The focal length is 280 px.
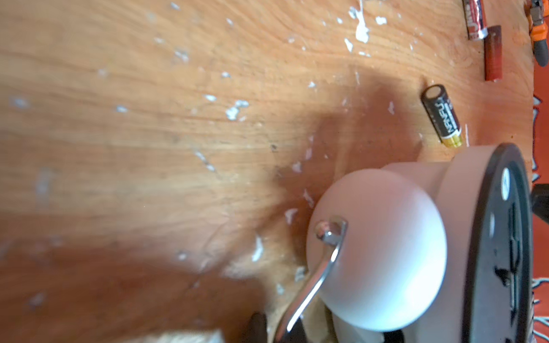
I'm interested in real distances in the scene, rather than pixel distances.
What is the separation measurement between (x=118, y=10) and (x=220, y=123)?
3.6 centimetres

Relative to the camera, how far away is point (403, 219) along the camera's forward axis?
0.274 ft

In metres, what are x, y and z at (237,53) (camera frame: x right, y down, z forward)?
(-0.012, -0.036, 0.091)

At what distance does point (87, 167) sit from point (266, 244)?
0.058 m

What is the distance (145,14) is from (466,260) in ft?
0.367

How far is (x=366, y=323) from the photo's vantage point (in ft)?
0.288

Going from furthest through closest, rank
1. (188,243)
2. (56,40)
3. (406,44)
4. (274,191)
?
(406,44) > (274,191) > (188,243) > (56,40)

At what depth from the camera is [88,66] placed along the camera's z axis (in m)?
0.066

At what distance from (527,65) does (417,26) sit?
0.412 metres

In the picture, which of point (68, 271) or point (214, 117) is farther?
point (214, 117)

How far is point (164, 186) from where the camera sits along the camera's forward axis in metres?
0.078

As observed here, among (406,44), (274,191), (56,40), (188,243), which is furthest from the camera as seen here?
(406,44)

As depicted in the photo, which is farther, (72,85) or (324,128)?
(324,128)

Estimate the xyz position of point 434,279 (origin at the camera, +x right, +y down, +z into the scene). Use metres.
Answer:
(0.047, 0.029, 0.082)

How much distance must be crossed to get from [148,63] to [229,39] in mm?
27

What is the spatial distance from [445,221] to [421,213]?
0.015m

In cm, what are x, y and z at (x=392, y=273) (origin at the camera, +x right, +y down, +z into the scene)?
(3.4, 2.7, 8.1)

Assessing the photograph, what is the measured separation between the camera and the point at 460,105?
0.232 meters

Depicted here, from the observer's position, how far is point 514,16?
36.8cm

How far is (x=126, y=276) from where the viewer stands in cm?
7.2

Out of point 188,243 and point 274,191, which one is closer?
point 188,243

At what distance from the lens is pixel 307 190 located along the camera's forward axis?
0.374 ft

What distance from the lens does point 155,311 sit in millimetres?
77
